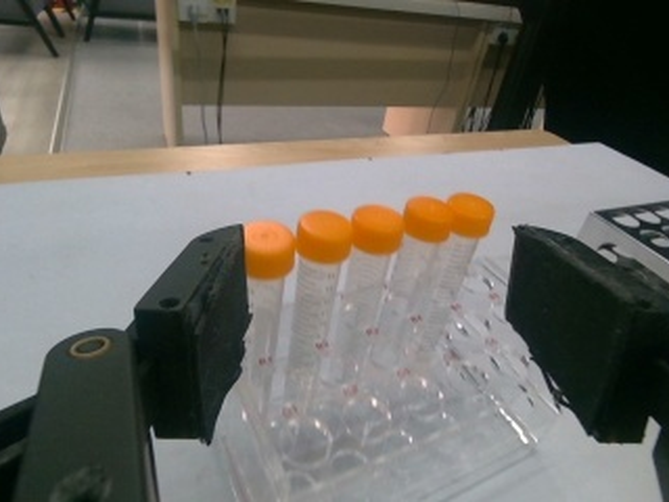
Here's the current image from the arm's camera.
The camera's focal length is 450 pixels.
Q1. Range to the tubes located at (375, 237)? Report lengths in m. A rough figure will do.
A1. 0.17

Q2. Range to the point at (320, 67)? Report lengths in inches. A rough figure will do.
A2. 63

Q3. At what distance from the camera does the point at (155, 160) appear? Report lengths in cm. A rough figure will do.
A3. 48

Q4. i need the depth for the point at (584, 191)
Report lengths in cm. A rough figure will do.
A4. 52

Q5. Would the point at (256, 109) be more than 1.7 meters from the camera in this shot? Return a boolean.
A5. true

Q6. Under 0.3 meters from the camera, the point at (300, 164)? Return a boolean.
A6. false

